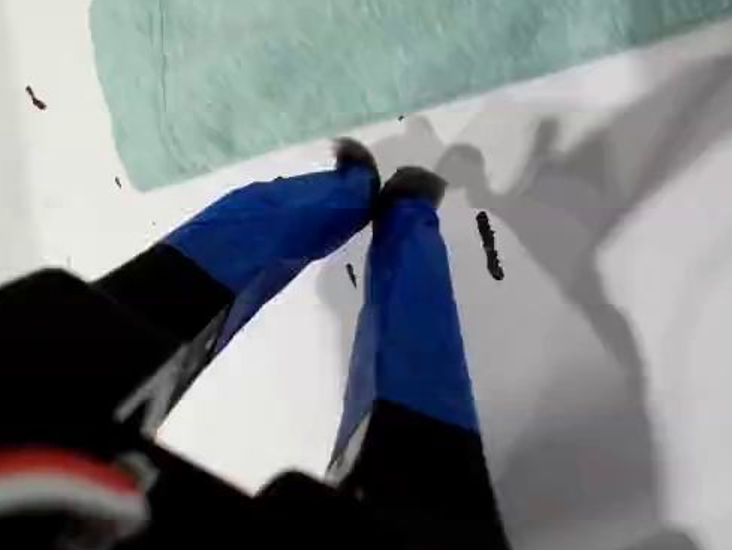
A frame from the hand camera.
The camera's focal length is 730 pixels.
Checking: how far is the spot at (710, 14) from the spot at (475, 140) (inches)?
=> 2.1
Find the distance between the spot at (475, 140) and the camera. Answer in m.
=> 0.166
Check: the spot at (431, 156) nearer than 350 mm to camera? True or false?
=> True.
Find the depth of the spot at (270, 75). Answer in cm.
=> 18.4
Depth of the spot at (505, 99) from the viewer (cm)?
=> 16.0
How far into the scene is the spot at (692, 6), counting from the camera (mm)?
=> 135
